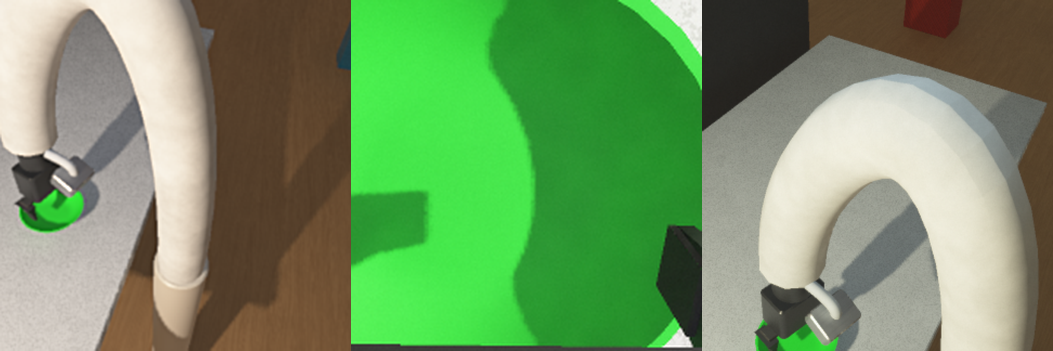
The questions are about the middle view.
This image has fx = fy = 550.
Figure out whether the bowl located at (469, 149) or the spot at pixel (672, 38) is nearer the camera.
The spot at pixel (672, 38), by the look of it.
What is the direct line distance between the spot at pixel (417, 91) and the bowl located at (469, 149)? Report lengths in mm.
Around 19 mm, point to point.
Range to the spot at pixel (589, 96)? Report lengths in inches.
That's 5.0 in.
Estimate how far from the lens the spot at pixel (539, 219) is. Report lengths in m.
Looks like 0.141 m.
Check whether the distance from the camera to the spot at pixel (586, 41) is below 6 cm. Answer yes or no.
no
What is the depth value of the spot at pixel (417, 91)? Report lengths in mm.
Looks like 122 mm.
